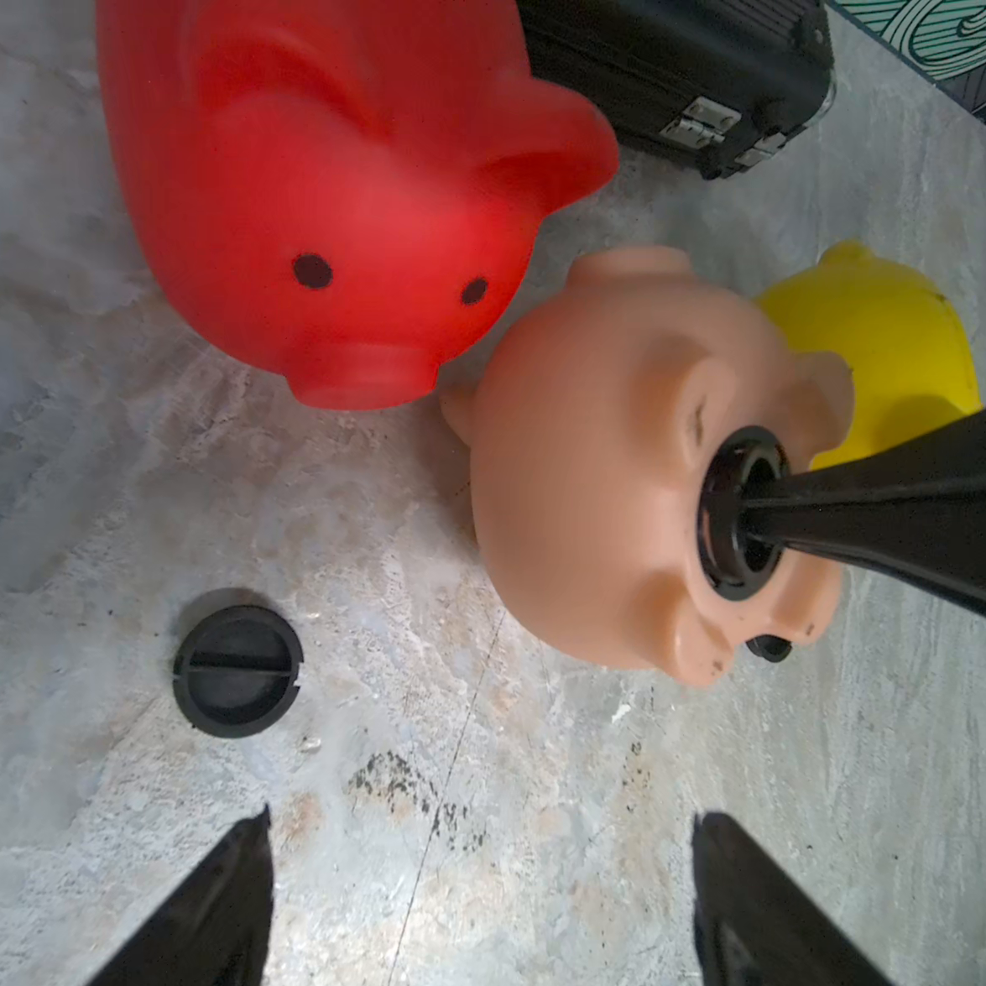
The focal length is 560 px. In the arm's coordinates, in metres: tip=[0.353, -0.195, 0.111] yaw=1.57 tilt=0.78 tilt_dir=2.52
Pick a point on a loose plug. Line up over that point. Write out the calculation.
Loose plug: at (237, 671)
Spot straight below the gripper: (322, 722)
Error right in the image ≈ -0.028 m
Error up in the image ≈ 0.018 m
Image right, in the arm's axes = (cos(yaw), sin(yaw)) = (cos(1.57), sin(1.57)) = (0.001, 1.000)
Image up, in the arm's axes = (-sin(yaw), cos(yaw)) = (-1.000, 0.001)
Move = error right × image right + error up × image up = -0.028 × (0.001, 1.000) + 0.018 × (-1.000, 0.001) = (-0.018, -0.028) m
Target = tip + move = (0.353, -0.195) + (-0.018, -0.028) = (0.335, -0.223) m
Distance to move = √((-0.018)² + (-0.028)²) = 0.033 m
Lined up before moving (within 0.02 m)? 0.033 ≥ 0.02, so no
